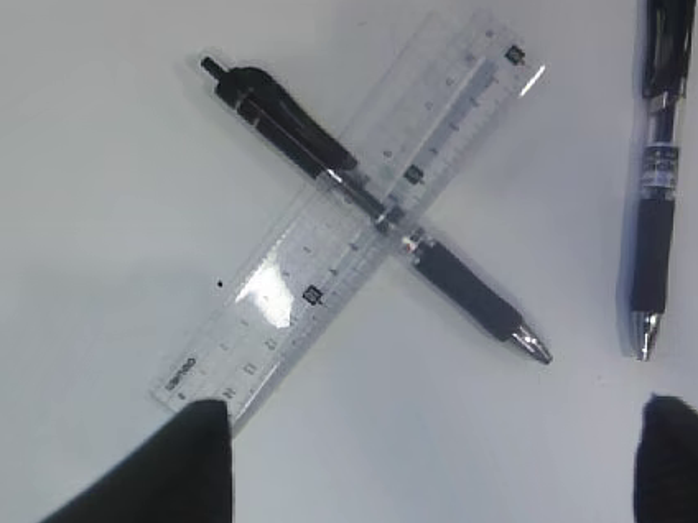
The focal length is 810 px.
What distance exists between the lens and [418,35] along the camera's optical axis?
0.27 metres

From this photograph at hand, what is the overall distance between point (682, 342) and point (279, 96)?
0.16 m

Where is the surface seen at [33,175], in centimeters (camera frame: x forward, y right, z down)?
(26.4, -9.8, -2.7)

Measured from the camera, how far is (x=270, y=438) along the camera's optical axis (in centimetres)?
26.1

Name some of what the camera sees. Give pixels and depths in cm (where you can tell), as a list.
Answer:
- black pen [387, 211]: 26.0 cm
- clear ruler [346, 229]

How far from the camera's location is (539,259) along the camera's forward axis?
268 millimetres

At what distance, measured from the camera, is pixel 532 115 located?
27.1 cm

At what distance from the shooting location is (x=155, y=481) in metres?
0.10

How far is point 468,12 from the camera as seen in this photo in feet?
0.90

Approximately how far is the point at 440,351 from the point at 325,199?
6.2cm

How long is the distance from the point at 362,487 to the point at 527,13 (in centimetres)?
16.8

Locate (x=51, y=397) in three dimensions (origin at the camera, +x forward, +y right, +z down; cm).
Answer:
(25.9, -9.0, 4.1)

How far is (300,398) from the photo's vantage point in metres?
0.26

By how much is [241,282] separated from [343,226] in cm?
3.7

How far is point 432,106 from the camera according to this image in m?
0.27
